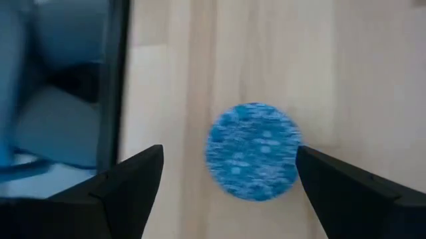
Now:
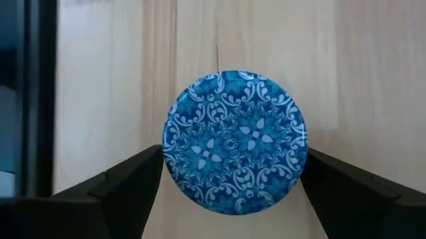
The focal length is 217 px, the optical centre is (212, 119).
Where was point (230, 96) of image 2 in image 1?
[250, 119]
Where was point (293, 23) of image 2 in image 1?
[301, 65]
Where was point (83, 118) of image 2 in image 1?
[145, 127]
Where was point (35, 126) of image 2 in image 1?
[111, 131]
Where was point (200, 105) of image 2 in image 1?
[230, 124]
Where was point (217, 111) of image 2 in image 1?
[241, 129]
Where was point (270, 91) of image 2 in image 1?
[277, 118]
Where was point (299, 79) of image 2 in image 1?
[304, 107]
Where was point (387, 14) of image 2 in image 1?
[374, 61]
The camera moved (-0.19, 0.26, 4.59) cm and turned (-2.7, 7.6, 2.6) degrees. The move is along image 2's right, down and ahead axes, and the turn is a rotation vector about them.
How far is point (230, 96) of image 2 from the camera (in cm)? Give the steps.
In image 1: (250, 119)
Lens distortion: small
With the camera's turn undone = (250, 119) rotated by (2.7, -7.6, -2.6) degrees = (221, 108)
Parallax in y = 108 - 96 = 12 px
Pixels from centre = 108 - 119 = -11 px
Depth = (focal length · move down - pixels from centre · move ahead) / parallax = (217 · 0.26 - (-11) · 4.59) / 12 = (56.42 - (-50.49)) / 12 = 106.91 / 12 = 8.9 cm
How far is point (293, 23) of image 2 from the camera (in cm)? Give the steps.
In image 1: (301, 65)
Lens distortion: small
With the camera's turn undone = (301, 65) rotated by (2.7, -7.6, -2.6) degrees = (267, 53)
Parallax in y = 53 - 23 = 30 px
Pixels from centre = 53 - 119 = -66 px
Depth = (focal length · move down - pixels from centre · move ahead) / parallax = (217 · 0.26 - (-66) · 4.59) / 30 = (56.42 - (-302.94)) / 30 = 359.36 / 30 = 12.0 cm
